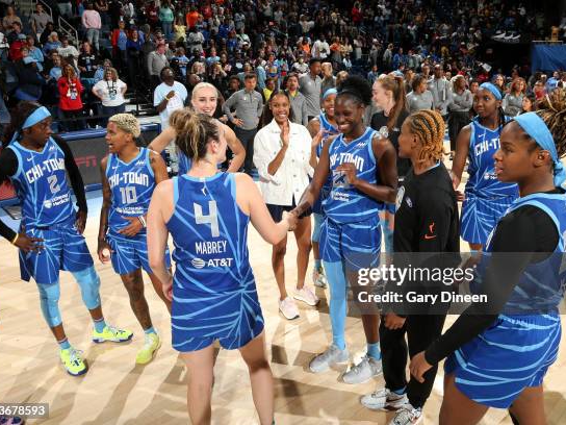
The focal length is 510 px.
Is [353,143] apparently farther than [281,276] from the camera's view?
No

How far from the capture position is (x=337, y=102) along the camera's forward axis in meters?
2.95

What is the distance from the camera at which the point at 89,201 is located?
7.31 metres

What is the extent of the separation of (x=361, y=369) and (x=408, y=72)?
896 centimetres

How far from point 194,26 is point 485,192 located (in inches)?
446

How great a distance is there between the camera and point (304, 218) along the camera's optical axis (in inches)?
162

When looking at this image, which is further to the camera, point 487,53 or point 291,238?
point 487,53

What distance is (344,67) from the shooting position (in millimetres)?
15388

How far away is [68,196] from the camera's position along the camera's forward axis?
3.39 m

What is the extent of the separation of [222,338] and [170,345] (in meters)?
1.60

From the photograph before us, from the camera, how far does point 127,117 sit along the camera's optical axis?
3.28 m

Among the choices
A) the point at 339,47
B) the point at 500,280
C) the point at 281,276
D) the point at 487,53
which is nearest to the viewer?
the point at 500,280

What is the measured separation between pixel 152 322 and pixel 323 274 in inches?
61.1

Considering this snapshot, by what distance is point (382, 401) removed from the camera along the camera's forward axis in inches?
117

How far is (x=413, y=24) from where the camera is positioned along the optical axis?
20.2 meters

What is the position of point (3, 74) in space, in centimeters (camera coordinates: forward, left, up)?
(903, 490, 242)

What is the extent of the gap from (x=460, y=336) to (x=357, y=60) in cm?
1643

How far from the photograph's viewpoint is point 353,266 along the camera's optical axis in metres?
3.06

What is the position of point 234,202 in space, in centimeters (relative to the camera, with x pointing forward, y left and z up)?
(218, 21, 4)

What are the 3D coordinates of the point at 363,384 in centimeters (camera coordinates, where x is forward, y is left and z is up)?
(321, -51, -108)

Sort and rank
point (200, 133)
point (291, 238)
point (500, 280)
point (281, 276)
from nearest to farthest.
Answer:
point (500, 280), point (200, 133), point (281, 276), point (291, 238)

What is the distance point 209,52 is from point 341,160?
1006 cm
